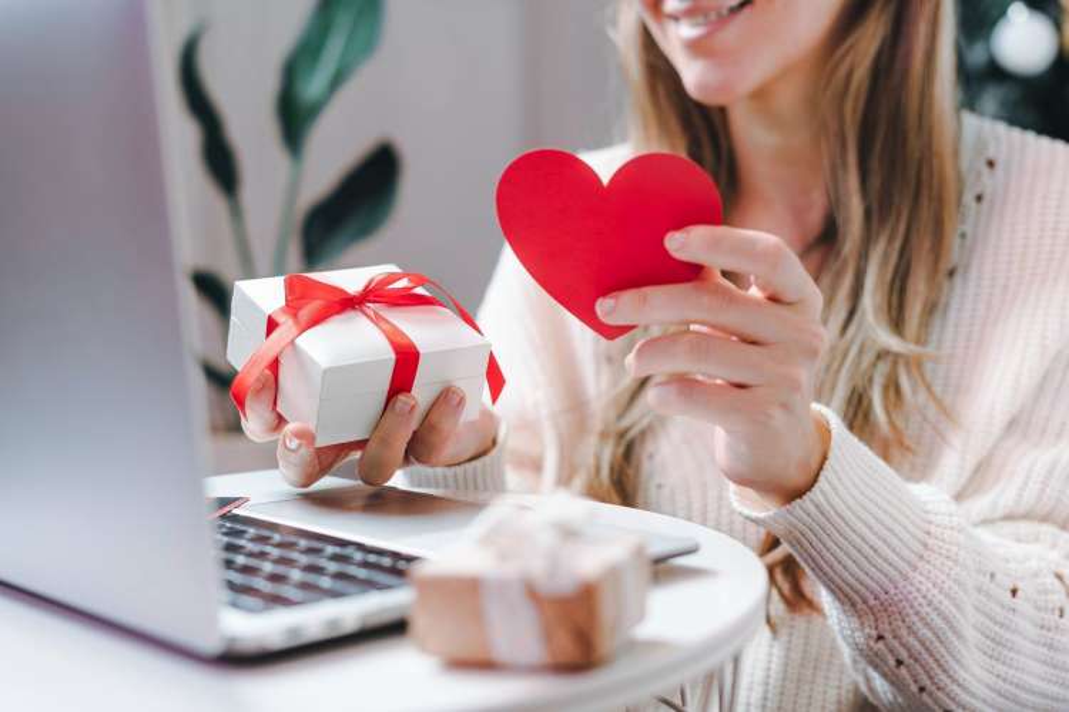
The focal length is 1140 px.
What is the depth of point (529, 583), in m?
0.479
